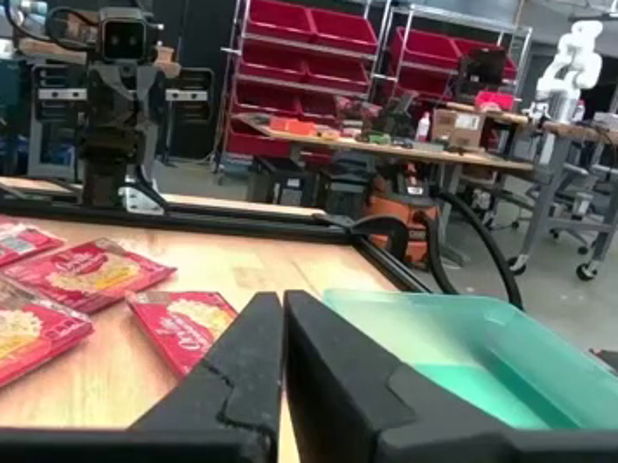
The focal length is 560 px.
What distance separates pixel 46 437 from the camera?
3.3cm

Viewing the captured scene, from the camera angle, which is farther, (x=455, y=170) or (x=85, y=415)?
(x=455, y=170)

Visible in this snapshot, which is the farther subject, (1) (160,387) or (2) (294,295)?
(1) (160,387)

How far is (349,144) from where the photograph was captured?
322.1 centimetres

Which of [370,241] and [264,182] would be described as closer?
[370,241]

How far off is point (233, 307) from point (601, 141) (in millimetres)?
3670

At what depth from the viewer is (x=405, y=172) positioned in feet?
11.324

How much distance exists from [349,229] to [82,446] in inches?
31.54

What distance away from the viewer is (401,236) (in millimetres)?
862

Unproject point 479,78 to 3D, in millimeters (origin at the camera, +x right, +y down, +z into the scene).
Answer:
(1276, -1164, 4455)

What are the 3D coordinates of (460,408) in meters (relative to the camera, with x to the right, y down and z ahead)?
(0.016, 0.019, 0.065)

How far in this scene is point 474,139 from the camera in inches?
151.58

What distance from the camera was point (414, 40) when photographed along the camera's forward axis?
454.7cm

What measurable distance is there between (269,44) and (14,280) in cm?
411.7

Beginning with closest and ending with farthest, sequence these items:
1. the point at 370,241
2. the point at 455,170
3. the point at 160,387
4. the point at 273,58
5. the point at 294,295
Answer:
1. the point at 294,295
2. the point at 160,387
3. the point at 370,241
4. the point at 455,170
5. the point at 273,58

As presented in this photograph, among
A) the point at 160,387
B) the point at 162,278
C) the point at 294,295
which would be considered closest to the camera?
the point at 294,295

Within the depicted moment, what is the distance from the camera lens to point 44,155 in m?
2.769

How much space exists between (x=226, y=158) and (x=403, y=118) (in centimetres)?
159.2

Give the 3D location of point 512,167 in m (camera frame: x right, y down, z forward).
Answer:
(1.243, -0.401, 3.681)

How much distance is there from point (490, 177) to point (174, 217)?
3798mm

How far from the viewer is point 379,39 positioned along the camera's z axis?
15.338 feet

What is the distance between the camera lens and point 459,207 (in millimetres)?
3391

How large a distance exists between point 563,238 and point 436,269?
7.173ft
